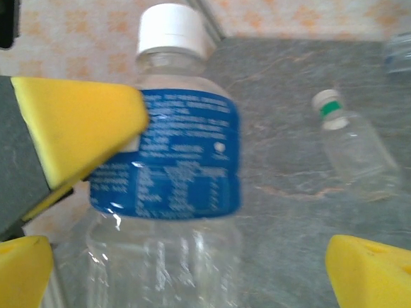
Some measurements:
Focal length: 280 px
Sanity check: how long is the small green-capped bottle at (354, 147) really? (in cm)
16.6
